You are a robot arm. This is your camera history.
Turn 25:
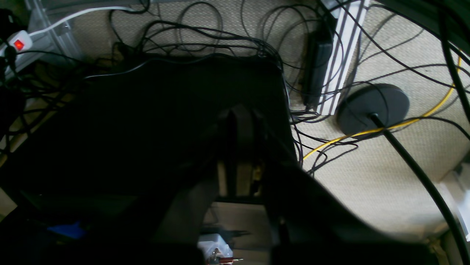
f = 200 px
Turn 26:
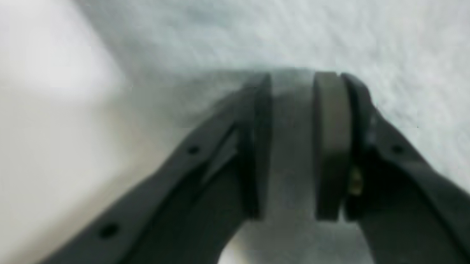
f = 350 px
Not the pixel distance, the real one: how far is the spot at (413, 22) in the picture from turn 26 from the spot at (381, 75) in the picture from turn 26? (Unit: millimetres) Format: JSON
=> {"estimate_mm": 27}
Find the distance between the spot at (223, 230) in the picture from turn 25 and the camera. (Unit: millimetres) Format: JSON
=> {"estimate_mm": 318}
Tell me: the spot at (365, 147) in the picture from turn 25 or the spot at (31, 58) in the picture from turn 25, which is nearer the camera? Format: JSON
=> {"estimate": "spot at (31, 58) in the picture from turn 25"}
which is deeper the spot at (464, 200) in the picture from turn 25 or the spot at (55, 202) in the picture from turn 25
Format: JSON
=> {"estimate": "spot at (464, 200) in the picture from turn 25"}
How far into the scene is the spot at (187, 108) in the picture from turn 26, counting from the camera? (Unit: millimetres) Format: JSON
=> {"estimate_mm": 144}
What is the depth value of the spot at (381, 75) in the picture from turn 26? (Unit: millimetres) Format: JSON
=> {"estimate_mm": 138}
